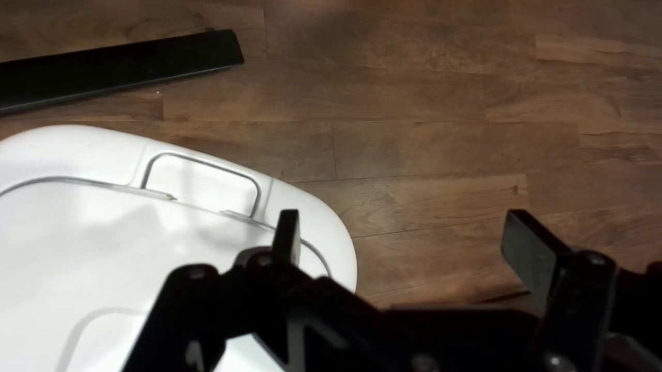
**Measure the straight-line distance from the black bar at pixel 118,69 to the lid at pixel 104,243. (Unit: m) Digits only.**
0.589

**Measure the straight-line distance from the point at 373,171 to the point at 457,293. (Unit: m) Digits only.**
0.427

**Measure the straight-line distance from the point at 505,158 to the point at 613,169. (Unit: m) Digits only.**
0.495

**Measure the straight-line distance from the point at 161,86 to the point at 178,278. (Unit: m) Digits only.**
0.838

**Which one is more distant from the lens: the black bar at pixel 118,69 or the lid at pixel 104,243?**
black bar

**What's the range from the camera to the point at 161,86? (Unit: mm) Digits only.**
833

